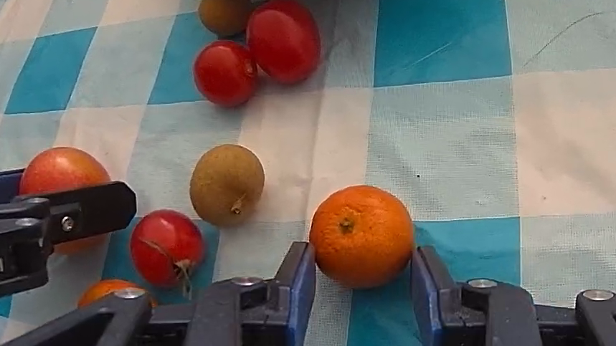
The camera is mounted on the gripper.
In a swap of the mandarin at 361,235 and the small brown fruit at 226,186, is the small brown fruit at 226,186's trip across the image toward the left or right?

right

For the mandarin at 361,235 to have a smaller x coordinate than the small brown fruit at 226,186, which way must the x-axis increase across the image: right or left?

left

